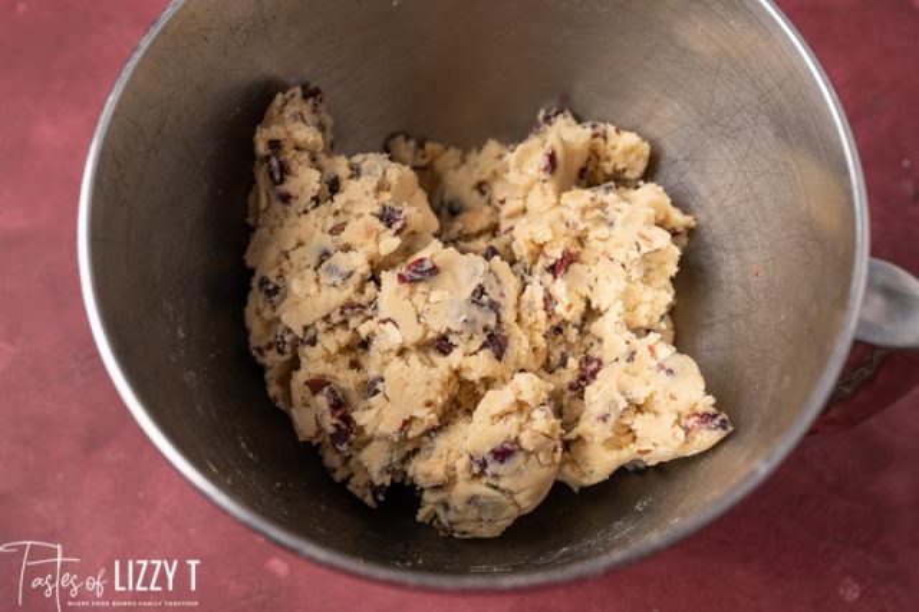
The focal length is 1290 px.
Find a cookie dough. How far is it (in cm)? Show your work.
Location: (470, 313)
Endpoints: (250, 223), (728, 421)
Size in the image = sqrt((728 - 250)^2 + (421 - 223)^2) = 517 px
True size: about 15.5 cm
Distance from the camera = focal length * true size / size in the image = 1290 * 15.5 / 517 = 38.7 cm
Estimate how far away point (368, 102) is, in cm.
42.8
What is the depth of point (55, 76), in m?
0.481
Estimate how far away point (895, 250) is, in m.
0.461
